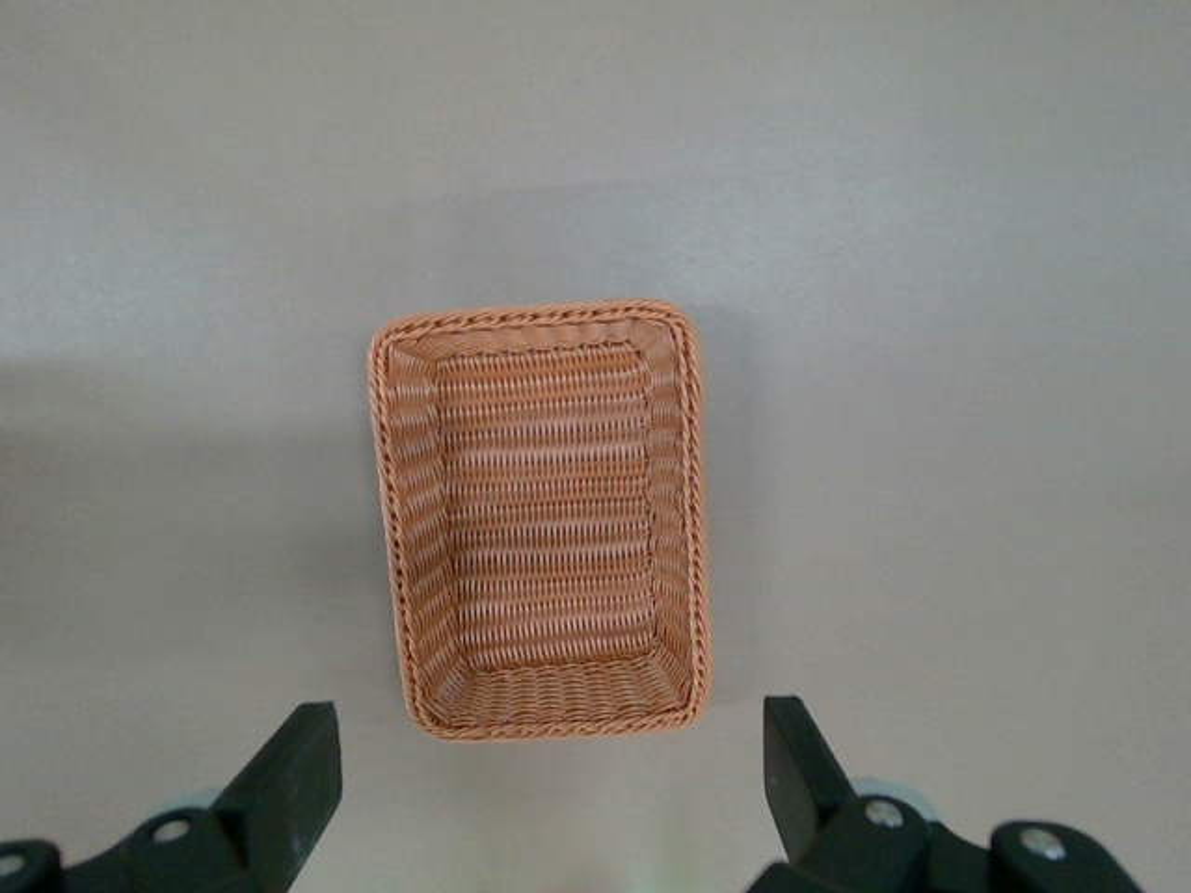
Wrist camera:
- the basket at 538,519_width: 241 millimetres
